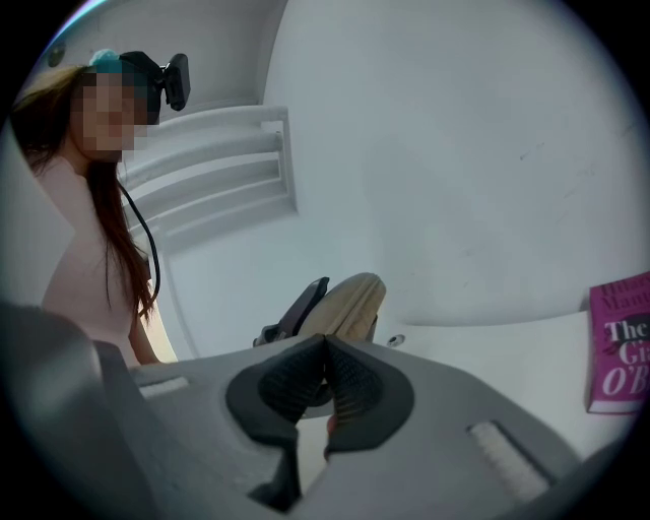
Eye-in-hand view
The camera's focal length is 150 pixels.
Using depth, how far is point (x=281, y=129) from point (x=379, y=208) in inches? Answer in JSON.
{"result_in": 35.3}
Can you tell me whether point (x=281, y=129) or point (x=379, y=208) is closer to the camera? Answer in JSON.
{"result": "point (x=379, y=208)"}
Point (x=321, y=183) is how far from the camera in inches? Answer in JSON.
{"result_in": 28.9}
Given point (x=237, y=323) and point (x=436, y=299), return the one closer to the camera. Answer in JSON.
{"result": "point (x=436, y=299)"}
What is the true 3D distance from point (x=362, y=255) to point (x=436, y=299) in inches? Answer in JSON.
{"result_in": 13.6}
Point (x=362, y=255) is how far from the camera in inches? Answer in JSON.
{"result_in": 26.3}
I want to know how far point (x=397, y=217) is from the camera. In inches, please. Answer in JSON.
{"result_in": 18.1}
